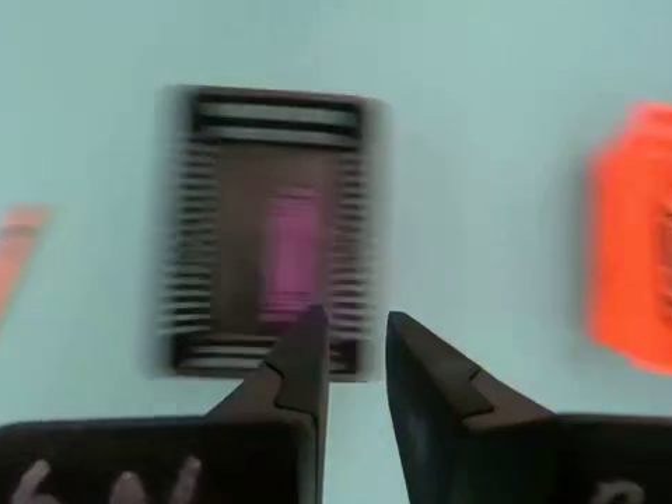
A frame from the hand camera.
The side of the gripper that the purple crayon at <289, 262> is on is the left.
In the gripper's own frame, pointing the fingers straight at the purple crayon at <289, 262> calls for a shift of 2.8 cm left and 4.6 cm down.
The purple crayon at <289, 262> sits 27.6 cm from the camera.
